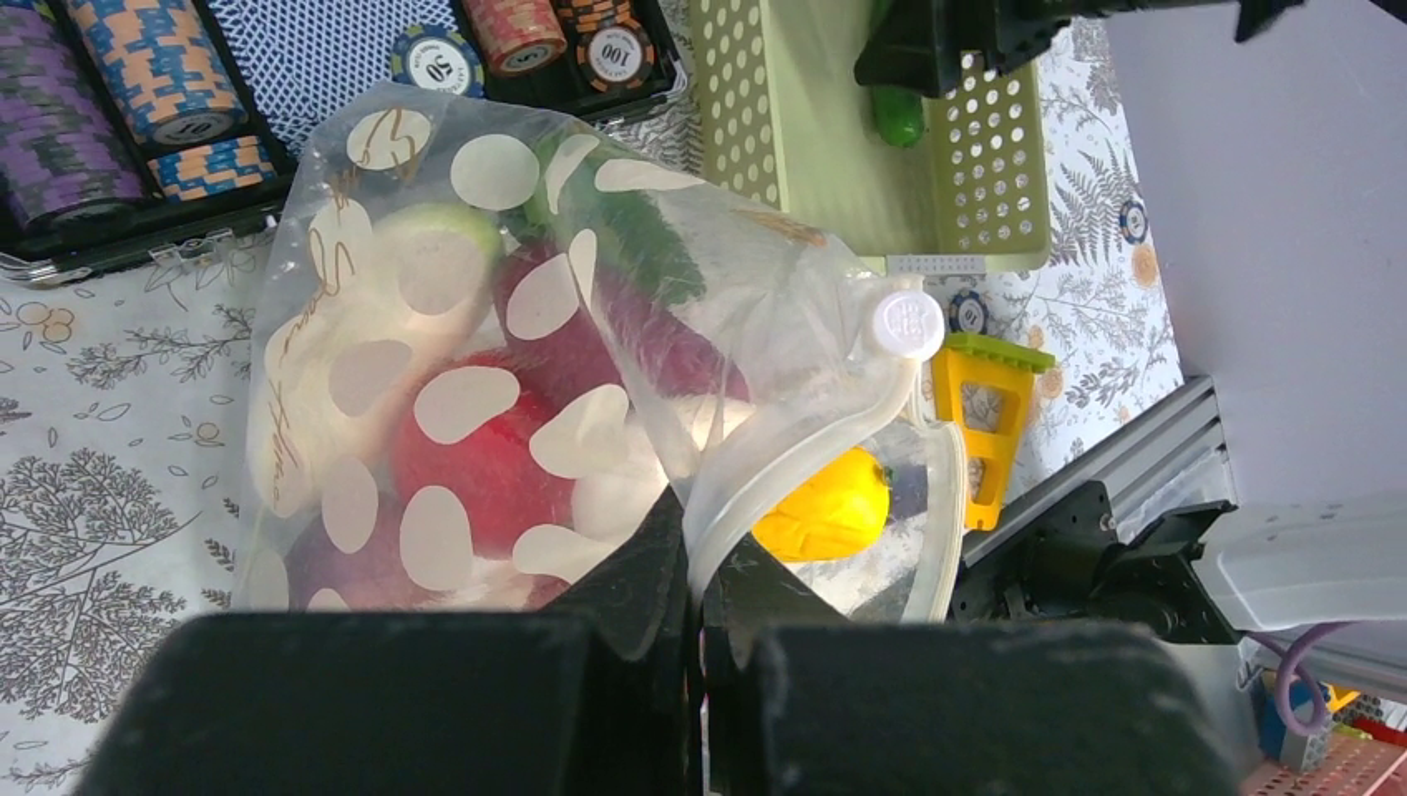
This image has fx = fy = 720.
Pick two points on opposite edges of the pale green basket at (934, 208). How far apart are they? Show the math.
True size ≈ 21.1 cm
Opposite edges: (702, 136), (1041, 136)
Size in pixels = 1041 - 702 = 339 px
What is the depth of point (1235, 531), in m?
0.414
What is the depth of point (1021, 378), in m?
0.539
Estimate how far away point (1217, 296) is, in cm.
66.4
